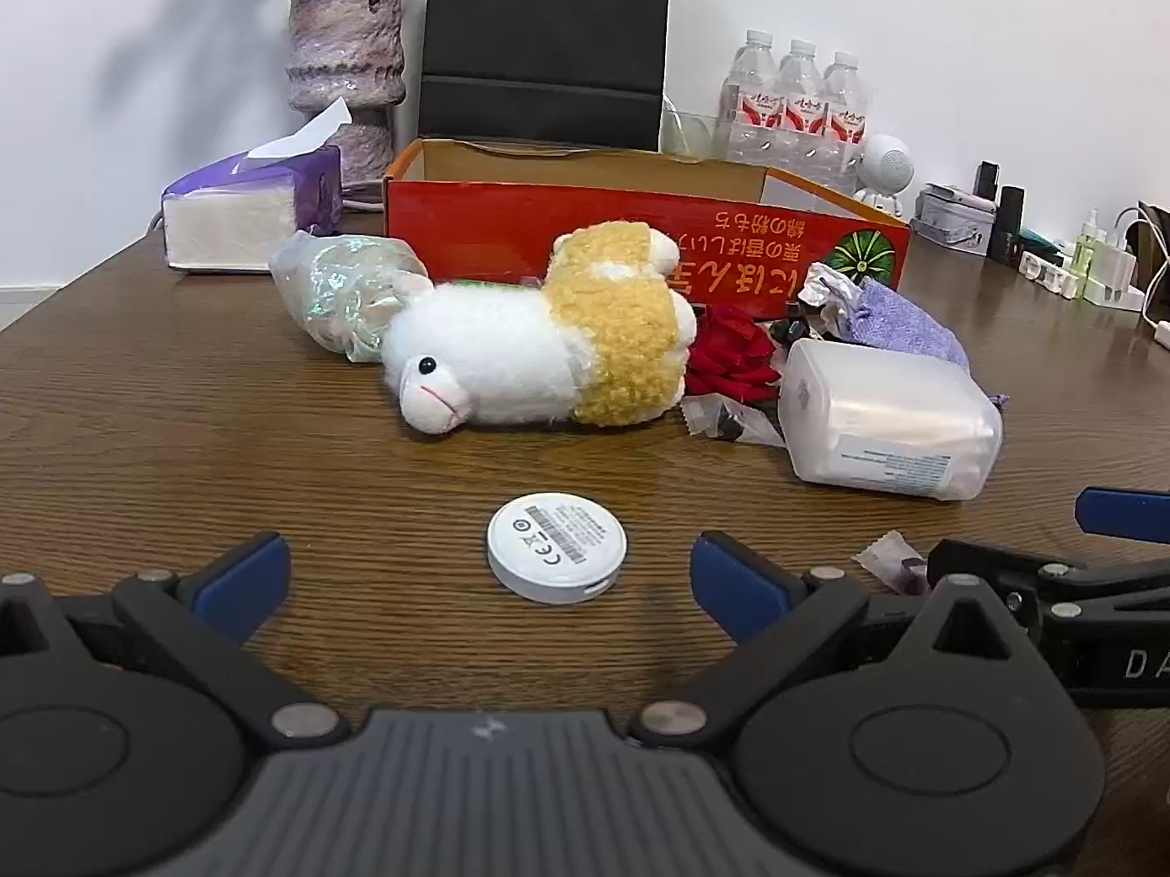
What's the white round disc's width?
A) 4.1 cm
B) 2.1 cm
A
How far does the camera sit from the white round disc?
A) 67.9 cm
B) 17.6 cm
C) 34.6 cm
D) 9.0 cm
B
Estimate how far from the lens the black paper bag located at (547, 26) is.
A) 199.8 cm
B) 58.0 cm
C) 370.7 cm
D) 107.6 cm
B
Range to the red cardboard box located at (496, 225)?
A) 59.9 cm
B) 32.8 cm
B
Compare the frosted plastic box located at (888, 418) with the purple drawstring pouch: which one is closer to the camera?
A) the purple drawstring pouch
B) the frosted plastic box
B
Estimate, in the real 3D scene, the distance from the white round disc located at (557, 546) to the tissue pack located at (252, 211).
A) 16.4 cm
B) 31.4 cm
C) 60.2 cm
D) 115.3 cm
B
